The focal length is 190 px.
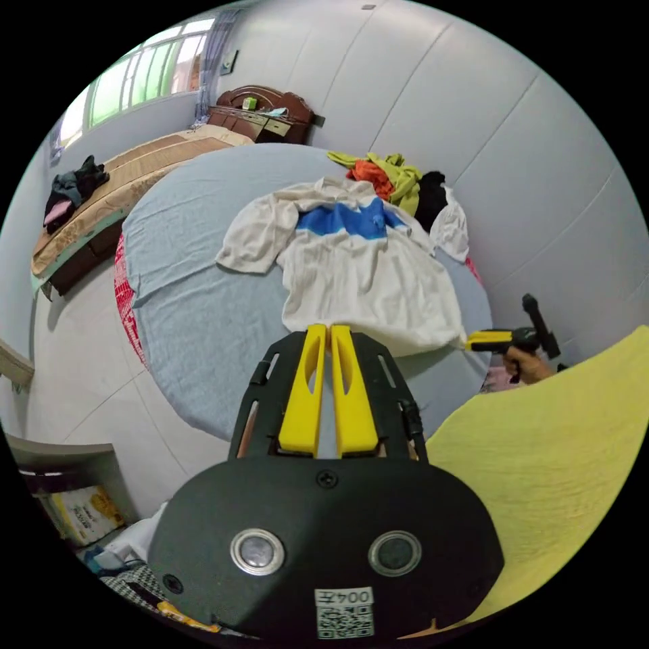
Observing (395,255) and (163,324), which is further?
(395,255)

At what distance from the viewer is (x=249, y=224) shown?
0.33 m

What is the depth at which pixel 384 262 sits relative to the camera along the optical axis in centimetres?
45.0

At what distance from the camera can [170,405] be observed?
20.0 cm

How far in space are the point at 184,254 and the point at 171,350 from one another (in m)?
0.19

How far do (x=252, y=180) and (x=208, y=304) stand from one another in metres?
0.45

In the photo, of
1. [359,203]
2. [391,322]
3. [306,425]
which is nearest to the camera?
[306,425]

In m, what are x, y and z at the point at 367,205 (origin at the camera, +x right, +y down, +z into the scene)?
(0.124, -0.398, 0.523)

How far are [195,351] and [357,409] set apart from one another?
26.3cm

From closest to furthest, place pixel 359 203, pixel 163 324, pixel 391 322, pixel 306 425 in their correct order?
pixel 306 425 < pixel 163 324 < pixel 391 322 < pixel 359 203

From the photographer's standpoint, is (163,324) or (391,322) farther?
(391,322)

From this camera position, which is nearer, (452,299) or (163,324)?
(163,324)

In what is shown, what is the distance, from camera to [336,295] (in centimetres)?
35.9

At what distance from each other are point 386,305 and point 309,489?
383 mm

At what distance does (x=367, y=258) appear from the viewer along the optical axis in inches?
16.49

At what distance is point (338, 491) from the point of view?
0.04 m

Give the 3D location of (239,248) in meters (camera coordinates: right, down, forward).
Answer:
(-0.163, -0.151, 0.311)

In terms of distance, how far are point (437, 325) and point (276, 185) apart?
1.955ft

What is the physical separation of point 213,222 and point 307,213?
8.77 inches

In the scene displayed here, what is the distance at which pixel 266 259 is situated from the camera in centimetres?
32.8

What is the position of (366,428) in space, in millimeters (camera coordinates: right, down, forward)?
(15, 37, 66)

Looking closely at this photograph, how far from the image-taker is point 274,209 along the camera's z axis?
363 millimetres

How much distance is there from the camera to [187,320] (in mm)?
250
